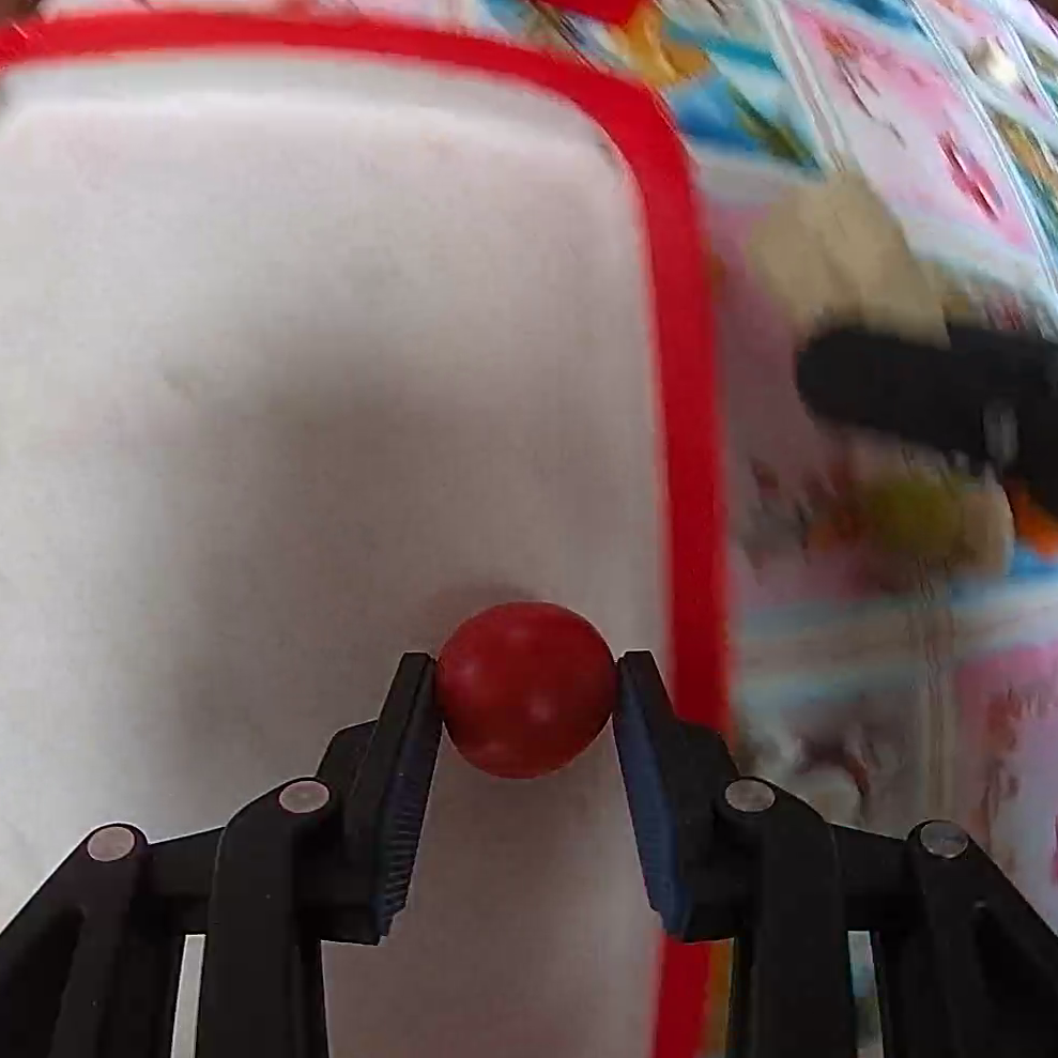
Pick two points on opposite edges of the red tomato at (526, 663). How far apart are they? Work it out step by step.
Physical size ≈ 3.2 cm
Opposite edges: (526, 601), (526, 779)
Apparent size = 779 − 601 = 178 px
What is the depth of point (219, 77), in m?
0.141
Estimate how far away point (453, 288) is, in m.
0.152
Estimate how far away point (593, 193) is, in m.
0.170
